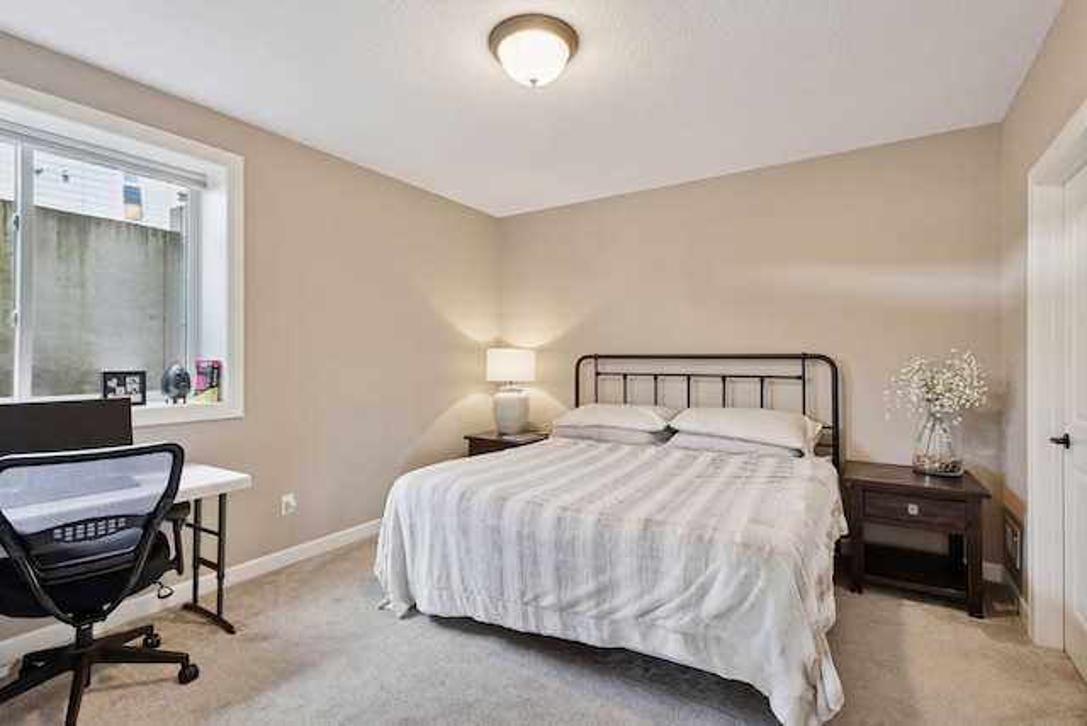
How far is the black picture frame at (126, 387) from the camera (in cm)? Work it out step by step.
Opposite edges: (101, 387), (146, 387)
Actual size ≈ 21.8 cm
Size in the image = 146 - 101 = 45 px
Focal length ≈ 530 px
Distance = focal length × actual size / size in the image = 530 × 21.8 / 45 = 256.8 cm
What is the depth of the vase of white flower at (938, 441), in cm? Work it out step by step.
Opposite edges: (938, 413), (938, 476)
Actual size ≈ 34.2 cm
Size in the image = 476 - 413 = 63 px
Distance = focal length × actual size / size in the image = 530 × 34.2 / 63 = 287.7 cm
